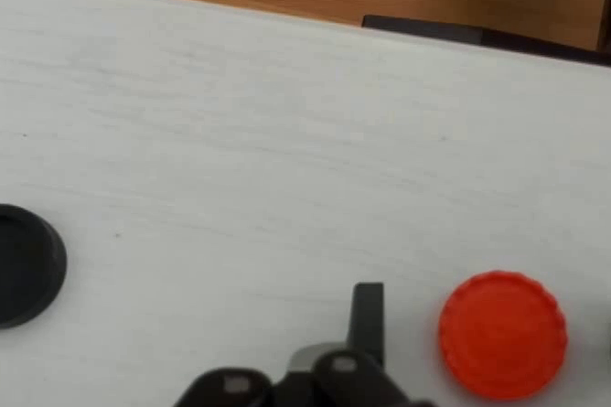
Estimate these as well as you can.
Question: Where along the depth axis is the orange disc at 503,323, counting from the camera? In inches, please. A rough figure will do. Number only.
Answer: 7

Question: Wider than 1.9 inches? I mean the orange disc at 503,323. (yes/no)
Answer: No.

